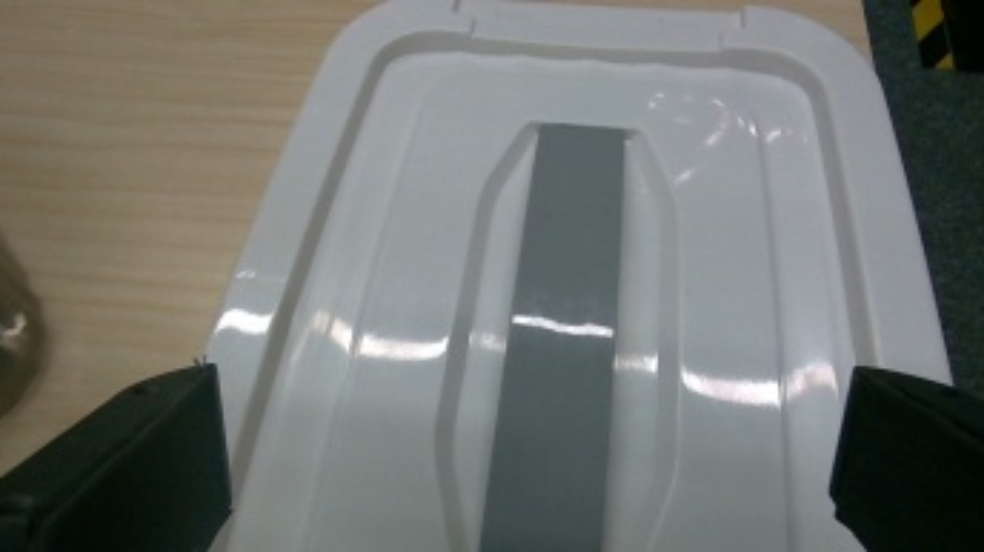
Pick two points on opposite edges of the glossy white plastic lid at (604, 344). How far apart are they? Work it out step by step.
Physical size ≈ 17.6 cm
Endpoints: (213, 344), (942, 344)
Size in the image = 942 − 213 = 729 px
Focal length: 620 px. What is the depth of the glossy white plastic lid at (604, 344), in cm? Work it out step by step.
Depth = focal length × physical size ÷ size in the image = 620 × 17.6 ÷ 729 = 15.0 cm
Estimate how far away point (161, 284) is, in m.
0.175
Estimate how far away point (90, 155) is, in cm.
19.9
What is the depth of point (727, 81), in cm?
18.9
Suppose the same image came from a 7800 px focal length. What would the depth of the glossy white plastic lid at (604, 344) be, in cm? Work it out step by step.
Depth = focal length × physical size ÷ size in the image = 7800 × 17.6 ÷ 729 = 188.3 cm
